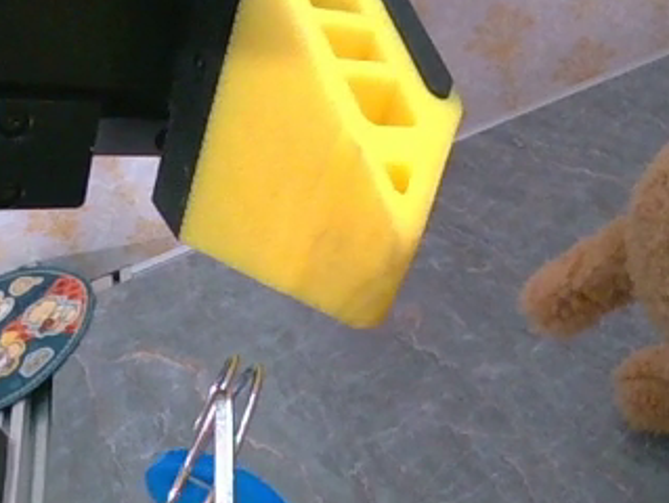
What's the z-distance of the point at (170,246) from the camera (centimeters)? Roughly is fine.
76 cm
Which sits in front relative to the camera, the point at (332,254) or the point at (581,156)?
the point at (332,254)
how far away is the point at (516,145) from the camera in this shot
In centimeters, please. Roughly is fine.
67 cm
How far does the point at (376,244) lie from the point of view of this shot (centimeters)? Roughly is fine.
11 cm
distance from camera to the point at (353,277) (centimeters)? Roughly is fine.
11 cm
